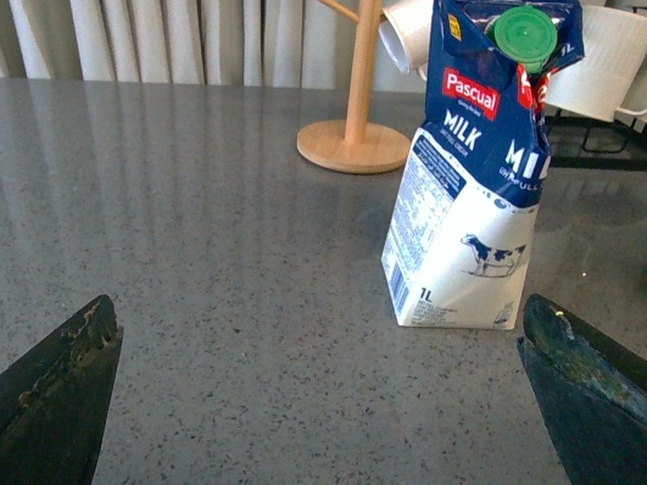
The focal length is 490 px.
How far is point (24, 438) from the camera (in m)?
0.07
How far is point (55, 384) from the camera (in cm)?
7.4
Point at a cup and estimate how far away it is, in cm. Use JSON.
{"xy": [591, 88], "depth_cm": 46.1}
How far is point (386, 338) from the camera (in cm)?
29.6
